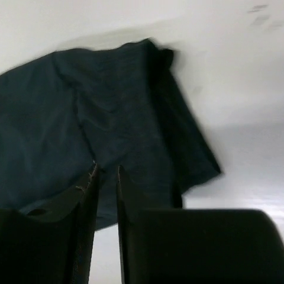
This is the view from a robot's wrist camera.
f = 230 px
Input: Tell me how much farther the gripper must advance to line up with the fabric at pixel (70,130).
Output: around 4.0 in
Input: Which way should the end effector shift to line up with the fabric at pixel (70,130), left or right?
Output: left
